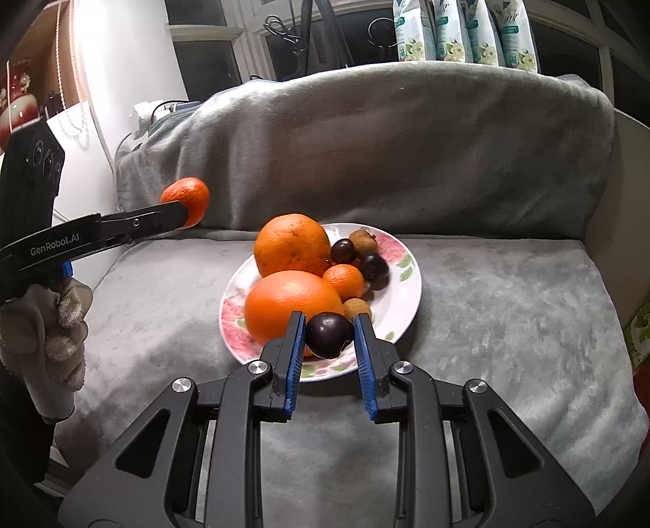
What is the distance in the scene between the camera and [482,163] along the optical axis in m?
0.20

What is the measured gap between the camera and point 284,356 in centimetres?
8.4

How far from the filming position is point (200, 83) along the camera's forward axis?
65.4cm

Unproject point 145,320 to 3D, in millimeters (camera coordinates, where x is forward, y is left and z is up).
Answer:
(261, 242, -86)

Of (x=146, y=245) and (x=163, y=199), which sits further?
(x=146, y=245)

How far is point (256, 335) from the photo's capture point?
0.17 m

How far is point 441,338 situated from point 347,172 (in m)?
0.19

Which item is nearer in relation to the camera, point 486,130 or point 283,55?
point 486,130

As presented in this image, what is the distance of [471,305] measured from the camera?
0.615ft

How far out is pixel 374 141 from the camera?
0.23 metres

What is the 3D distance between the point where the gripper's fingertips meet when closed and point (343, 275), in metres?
0.08

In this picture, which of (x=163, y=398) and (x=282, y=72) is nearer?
(x=163, y=398)

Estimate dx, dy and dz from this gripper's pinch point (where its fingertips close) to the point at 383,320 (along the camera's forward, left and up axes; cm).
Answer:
(5.4, -4.2, -1.2)

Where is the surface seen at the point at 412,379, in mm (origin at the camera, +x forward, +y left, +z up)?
(69, -27, -39)

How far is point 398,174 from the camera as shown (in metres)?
0.25

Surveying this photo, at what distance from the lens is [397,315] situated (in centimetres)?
17.5

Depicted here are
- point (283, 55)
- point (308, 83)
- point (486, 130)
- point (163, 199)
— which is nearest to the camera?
point (163, 199)

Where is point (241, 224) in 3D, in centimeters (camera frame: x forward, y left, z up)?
(36.6, 13.1, 4.8)

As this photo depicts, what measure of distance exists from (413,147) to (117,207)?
603mm

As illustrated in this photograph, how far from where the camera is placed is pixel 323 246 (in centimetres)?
22.1

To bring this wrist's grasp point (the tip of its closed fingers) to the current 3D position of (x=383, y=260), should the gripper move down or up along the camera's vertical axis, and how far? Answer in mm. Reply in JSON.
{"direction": "up", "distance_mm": 33}

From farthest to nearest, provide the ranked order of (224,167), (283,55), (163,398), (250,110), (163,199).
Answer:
(283,55) → (224,167) → (250,110) → (163,199) → (163,398)

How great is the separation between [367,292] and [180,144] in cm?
31.7

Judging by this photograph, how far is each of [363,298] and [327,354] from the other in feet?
0.37

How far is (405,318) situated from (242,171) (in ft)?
0.84

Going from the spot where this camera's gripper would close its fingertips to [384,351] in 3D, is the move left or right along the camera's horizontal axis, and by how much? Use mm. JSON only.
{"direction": "right", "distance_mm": 21}

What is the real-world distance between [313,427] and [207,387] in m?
0.11
